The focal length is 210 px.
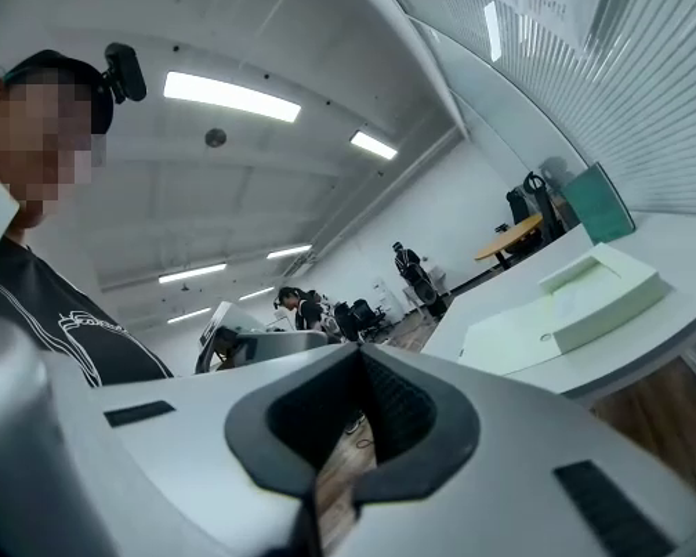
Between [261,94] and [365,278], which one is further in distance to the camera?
[365,278]

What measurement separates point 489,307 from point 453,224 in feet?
13.891

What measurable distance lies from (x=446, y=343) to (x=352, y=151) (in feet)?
15.028

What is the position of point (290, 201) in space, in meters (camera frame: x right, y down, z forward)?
(-1.420, -1.848, 4.788)

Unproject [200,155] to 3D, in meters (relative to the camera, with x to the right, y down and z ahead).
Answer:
(-2.285, -1.766, 2.496)

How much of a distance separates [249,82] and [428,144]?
3.636 m

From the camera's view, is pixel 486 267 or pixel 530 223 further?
pixel 486 267

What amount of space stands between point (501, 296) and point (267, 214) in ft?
16.559

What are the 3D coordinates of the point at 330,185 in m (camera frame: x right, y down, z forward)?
(-0.471, -2.367, 5.037)

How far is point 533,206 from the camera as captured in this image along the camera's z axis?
2.375 meters

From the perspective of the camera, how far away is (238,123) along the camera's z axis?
2.345 meters

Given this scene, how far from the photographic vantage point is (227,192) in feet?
11.503

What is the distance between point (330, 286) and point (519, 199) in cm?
570.0

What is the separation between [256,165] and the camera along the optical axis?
3263 mm

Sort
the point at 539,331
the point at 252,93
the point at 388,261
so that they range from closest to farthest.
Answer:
the point at 539,331, the point at 252,93, the point at 388,261

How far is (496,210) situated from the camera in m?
3.718

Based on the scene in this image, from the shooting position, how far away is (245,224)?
4.659m

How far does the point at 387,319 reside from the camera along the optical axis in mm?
6000

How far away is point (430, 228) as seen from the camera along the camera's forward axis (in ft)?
15.595

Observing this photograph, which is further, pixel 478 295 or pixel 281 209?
pixel 281 209

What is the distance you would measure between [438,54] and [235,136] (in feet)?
9.522

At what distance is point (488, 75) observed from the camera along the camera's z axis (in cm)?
71.1

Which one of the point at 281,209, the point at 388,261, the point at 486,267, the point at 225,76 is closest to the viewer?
the point at 225,76
